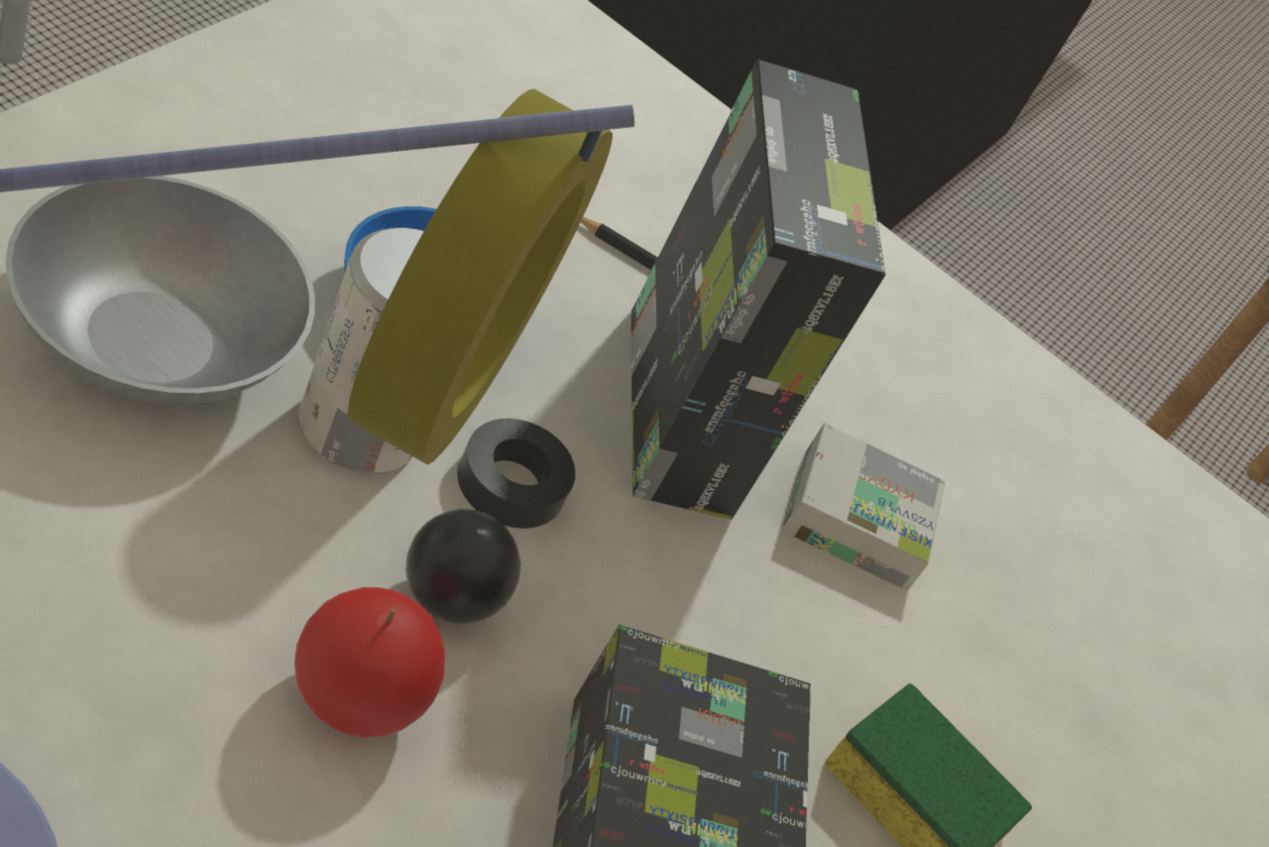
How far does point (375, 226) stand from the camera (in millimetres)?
1046

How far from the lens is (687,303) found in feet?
3.27

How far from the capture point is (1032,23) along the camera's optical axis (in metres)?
2.23

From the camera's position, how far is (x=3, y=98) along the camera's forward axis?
1968 millimetres

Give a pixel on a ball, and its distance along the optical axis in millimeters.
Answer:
[463, 566], 873 millimeters

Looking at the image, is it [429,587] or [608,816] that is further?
[429,587]

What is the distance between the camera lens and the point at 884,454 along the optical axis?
1069mm

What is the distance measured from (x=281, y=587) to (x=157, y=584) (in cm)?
5.9

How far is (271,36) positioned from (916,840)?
644mm

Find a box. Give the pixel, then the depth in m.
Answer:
[751, 291], 0.900 m

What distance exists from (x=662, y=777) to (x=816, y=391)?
37.6cm

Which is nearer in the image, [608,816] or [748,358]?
[608,816]

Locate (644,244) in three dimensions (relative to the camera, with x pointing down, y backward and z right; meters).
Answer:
(-0.114, -1.163, 0.007)

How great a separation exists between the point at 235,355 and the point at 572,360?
20.2cm

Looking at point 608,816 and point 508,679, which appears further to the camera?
point 508,679

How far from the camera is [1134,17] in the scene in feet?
9.99

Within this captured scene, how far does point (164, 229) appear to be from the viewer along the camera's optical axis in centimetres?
98.7

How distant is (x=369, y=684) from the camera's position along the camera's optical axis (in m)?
0.81

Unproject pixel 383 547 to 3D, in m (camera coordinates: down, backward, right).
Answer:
(0.063, -0.928, -0.128)
